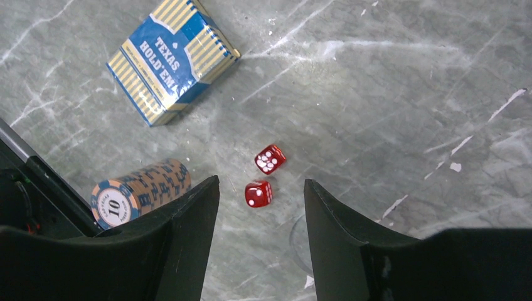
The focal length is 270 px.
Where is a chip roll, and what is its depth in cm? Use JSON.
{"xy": [141, 191], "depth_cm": 18.8}
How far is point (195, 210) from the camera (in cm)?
10.2
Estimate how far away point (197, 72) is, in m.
0.203
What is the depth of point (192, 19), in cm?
19.7
